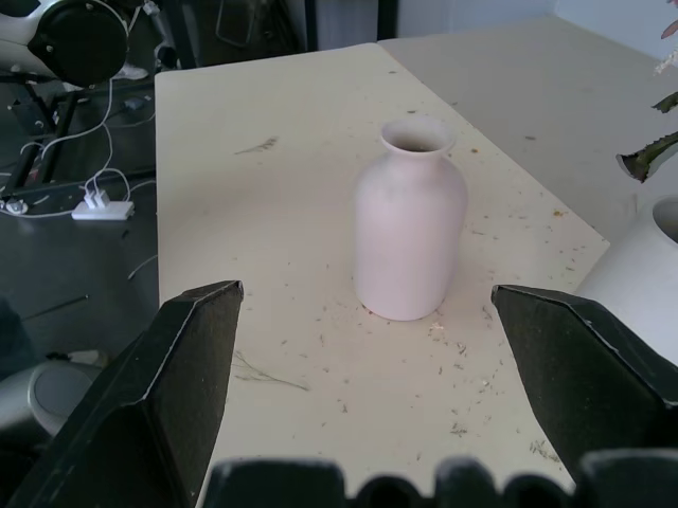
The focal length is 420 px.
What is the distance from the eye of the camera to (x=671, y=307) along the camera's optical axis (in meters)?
0.186

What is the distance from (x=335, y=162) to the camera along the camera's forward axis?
1.575ft

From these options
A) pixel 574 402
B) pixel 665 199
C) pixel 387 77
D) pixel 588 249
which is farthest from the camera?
pixel 387 77

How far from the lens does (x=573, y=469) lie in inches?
2.92

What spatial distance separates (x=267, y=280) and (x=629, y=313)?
0.813 ft

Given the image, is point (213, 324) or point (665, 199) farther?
point (665, 199)

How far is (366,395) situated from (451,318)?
9.2 cm

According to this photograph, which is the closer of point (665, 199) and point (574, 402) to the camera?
point (574, 402)

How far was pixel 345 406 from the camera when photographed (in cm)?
26.9

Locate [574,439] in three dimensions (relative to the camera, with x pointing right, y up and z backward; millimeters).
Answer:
(43, -34, -74)

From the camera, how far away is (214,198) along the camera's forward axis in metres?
0.435

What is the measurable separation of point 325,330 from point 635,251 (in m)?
0.197

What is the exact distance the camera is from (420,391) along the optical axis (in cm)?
27.6

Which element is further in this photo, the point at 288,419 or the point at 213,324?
the point at 288,419

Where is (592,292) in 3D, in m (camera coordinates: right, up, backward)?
(0.140, -0.021, -0.223)

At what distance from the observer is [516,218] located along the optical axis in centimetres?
40.0

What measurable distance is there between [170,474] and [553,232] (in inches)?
15.66

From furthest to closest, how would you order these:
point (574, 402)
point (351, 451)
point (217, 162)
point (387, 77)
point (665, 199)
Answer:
point (387, 77) > point (217, 162) > point (351, 451) > point (665, 199) > point (574, 402)

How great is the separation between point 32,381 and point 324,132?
0.420 metres

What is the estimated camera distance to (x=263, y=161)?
48.6 cm

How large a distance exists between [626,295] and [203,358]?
208mm

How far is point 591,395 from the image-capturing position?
7.0 centimetres

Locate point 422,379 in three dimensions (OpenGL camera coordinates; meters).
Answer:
(0.060, -0.086, -0.282)
